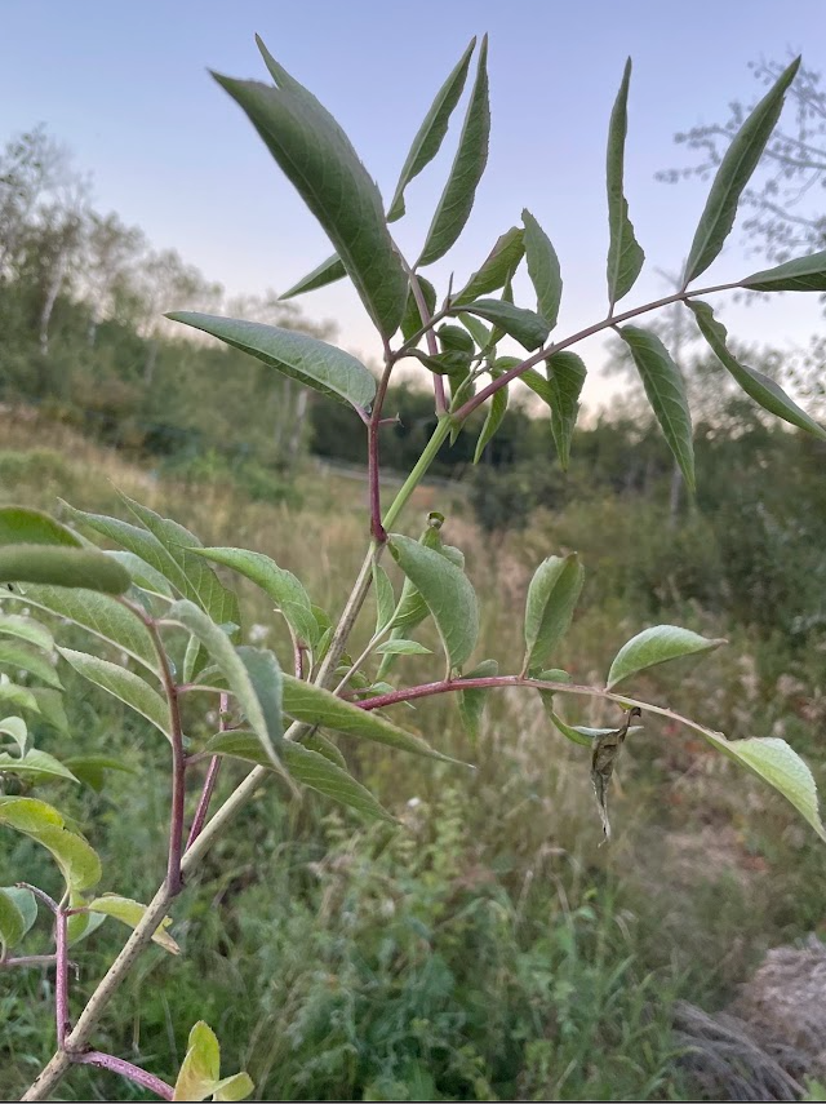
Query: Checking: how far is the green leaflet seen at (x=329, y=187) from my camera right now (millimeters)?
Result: around 285 mm
